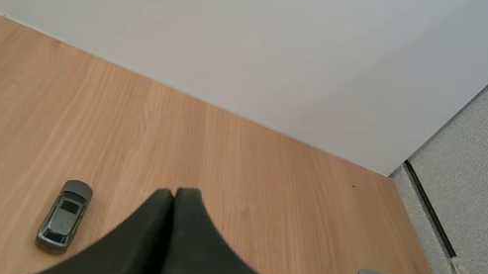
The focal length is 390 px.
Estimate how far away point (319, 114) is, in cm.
55.0
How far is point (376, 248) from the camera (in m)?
0.48
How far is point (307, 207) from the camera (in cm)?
47.5
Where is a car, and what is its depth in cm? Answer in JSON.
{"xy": [57, 228], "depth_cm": 29.3}
